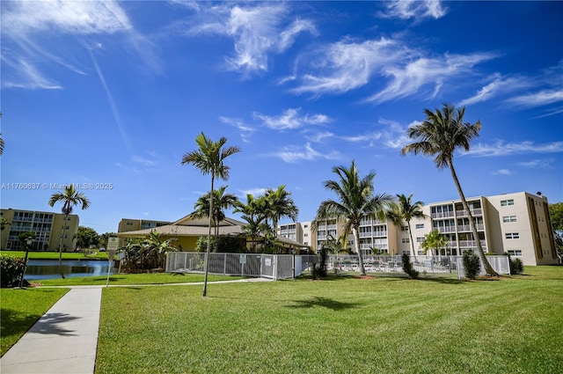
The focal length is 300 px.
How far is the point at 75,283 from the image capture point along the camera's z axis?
583 inches

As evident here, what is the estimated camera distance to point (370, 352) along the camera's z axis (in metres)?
5.13

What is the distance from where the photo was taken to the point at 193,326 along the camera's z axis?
6.71 metres

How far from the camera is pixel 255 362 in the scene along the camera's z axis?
15.3 feet

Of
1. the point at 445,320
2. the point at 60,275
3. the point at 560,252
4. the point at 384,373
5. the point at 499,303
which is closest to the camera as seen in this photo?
the point at 384,373

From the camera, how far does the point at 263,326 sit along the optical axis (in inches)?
270

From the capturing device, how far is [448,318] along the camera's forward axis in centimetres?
786

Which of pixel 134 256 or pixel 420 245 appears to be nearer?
pixel 134 256

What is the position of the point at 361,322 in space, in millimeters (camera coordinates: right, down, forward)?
(1959, 3333, 7301)

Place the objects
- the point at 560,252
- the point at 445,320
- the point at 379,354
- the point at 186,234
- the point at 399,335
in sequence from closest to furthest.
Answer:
the point at 379,354 < the point at 399,335 < the point at 445,320 < the point at 186,234 < the point at 560,252

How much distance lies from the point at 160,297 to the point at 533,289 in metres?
15.8

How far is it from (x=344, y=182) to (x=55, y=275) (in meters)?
22.5

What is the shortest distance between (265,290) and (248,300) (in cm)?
298

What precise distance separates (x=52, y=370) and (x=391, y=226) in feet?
217

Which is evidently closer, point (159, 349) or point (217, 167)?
point (159, 349)

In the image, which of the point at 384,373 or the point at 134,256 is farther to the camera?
the point at 134,256

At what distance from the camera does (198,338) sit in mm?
5809

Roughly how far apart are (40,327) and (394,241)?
65.0 metres

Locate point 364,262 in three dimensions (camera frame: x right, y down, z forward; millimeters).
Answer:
(8676, 7896, 30969)

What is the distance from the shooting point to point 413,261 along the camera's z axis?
83.2ft

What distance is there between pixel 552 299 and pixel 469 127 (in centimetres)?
1411

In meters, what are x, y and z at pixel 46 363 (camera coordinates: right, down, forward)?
(-3.51, 2.64, 4.43)

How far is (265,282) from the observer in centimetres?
1750
